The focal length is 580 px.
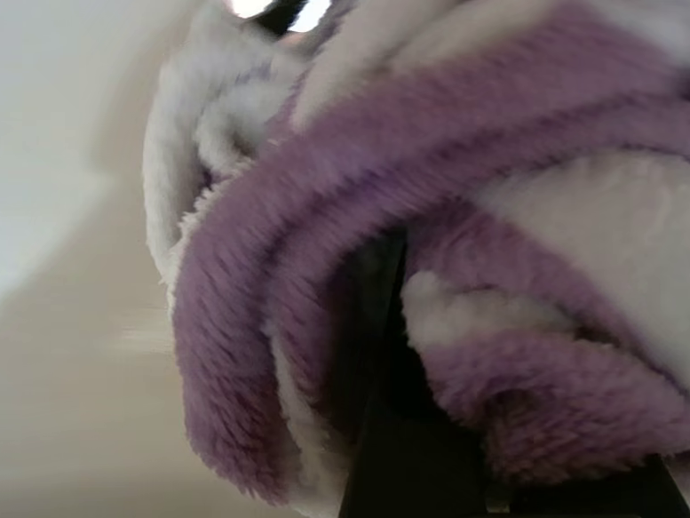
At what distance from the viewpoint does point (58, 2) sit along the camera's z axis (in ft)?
0.461

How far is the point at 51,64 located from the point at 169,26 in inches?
1.20

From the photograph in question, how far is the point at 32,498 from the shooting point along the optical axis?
20.7 centimetres

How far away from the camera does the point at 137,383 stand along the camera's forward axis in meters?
0.184

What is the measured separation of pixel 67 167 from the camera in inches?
6.20

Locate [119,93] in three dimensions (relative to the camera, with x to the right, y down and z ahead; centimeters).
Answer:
(-5.4, -4.0, 14.8)

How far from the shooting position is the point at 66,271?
0.558ft

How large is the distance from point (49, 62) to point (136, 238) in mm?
47

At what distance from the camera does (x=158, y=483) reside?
200 mm

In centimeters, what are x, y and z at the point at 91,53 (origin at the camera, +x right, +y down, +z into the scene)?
(-5.9, -4.8, 14.5)

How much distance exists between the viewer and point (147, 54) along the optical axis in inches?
5.64

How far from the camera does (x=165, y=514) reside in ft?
0.669

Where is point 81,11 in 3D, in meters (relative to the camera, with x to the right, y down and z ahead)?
(-0.059, -0.057, 0.141)

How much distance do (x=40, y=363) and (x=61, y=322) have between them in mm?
17

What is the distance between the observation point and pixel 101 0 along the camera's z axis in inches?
5.49

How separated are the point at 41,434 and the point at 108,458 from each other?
0.022 metres

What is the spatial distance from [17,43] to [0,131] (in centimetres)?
2.3
